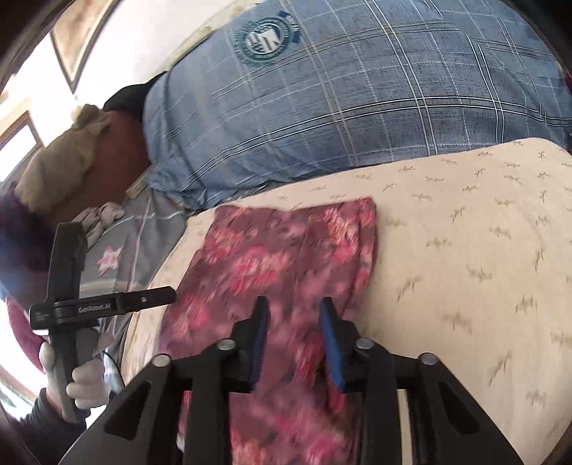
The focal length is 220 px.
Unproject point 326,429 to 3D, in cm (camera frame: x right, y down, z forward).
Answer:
(2.1, 10.4, 8.9)

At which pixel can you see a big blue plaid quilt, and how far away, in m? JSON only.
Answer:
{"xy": [358, 99], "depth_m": 0.312}

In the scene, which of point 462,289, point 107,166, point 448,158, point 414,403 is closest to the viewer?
point 414,403

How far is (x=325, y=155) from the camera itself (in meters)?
0.388

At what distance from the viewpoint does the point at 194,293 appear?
217mm

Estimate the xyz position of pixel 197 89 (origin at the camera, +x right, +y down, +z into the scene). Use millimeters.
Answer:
(-232, -392, 421)

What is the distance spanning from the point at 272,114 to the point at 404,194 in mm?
305

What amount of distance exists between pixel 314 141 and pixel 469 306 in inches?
14.40

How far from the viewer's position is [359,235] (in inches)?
7.54

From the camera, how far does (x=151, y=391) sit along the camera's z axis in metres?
0.047

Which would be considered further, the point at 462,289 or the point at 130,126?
the point at 130,126

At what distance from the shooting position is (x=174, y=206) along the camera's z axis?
527mm

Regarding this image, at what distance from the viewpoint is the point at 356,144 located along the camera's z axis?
1.162ft

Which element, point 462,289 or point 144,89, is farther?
point 144,89

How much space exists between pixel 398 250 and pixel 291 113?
0.332m

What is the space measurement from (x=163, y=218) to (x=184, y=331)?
40.7cm

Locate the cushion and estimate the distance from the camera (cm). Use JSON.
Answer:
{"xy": [465, 250], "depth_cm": 15.1}

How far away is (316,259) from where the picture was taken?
0.186m

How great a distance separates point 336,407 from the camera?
97mm

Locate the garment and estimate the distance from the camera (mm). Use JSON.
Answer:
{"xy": [278, 257], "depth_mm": 202}
